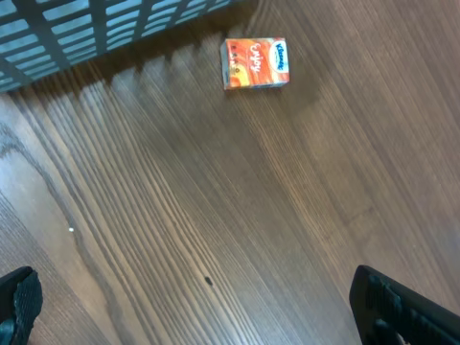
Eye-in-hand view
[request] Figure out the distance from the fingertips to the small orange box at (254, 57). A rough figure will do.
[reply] around 30 cm
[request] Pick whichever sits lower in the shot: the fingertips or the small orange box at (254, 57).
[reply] the fingertips
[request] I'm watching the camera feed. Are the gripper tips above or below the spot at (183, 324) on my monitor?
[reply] above
